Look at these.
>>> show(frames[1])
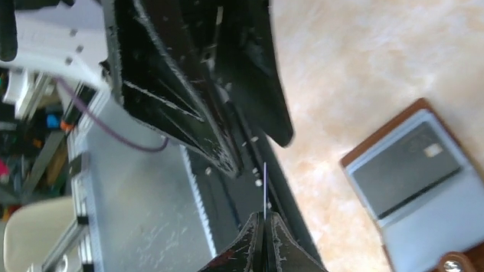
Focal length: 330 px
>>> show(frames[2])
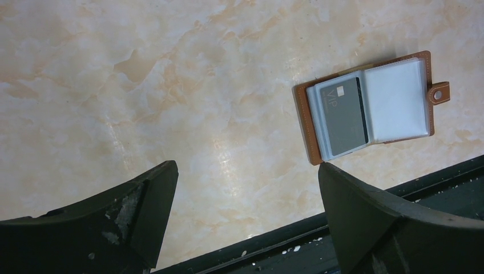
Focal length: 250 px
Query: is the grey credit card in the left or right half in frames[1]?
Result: Right.
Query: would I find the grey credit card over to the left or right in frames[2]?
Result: Right.
